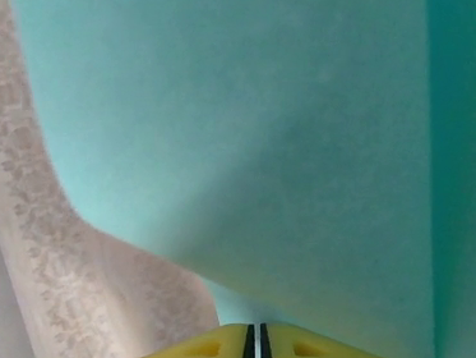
(1) Which is closer to the camera if you compare the spot at (29, 159) and the spot at (160, 314)?
Solution: the spot at (160, 314)
(2) The spot at (403, 130) is less than 4.8 cm from camera, true? (yes/no)
Solution: no
(3) checking depth order, the spot at (394, 67) or the spot at (96, 304) nearer the camera?
Solution: the spot at (394, 67)
(4) Find the distance between the spot at (160, 314) and the spot at (403, 130).
Solution: 11.5 cm
(5) Tell me the distance from the camera to the spot at (239, 351).
Solution: 8.0 cm
(6) Is the spot at (368, 283) nearer than 5 cm to the camera or not? (yes/no)
Solution: no
(7) Could you tell me how far apart the spot at (29, 159) and the spot at (394, 67) really are?
Solution: 25.2 cm
